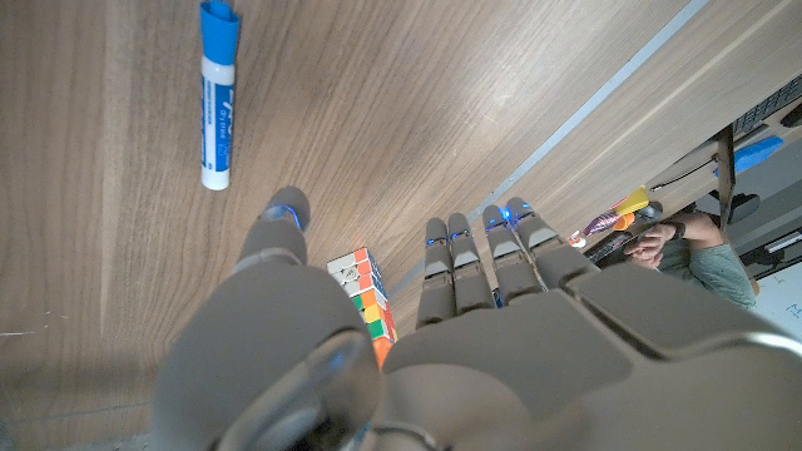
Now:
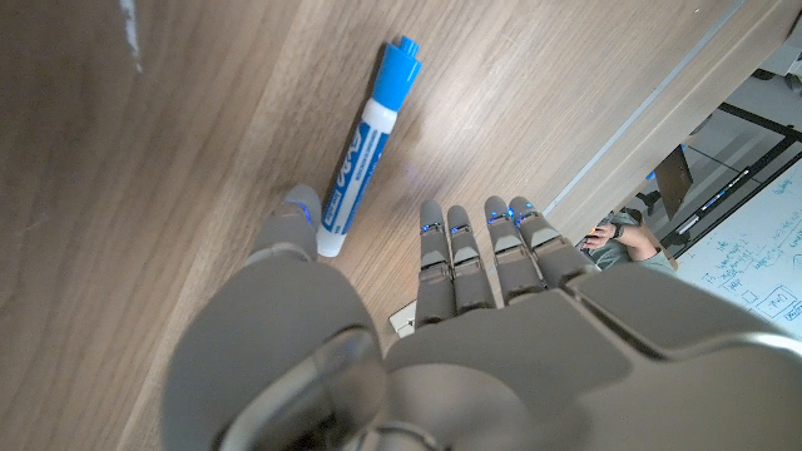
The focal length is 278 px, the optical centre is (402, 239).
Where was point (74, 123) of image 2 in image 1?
out of view
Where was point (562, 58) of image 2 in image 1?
out of view
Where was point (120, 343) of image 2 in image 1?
[115, 200]
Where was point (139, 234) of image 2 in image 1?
[93, 114]
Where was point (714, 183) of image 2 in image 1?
out of view
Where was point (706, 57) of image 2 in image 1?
out of view
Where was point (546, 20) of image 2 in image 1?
out of view
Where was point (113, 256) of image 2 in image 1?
[82, 129]
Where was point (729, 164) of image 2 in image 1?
out of view
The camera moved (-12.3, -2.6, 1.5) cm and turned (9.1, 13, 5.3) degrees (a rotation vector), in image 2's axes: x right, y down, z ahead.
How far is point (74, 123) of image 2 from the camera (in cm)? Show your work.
In image 1: out of view, so can't triangulate
Depth by eye ≈ 8.8 cm
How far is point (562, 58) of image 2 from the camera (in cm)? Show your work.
In image 1: out of view, so can't triangulate
Depth by eye ≈ 17.0 cm
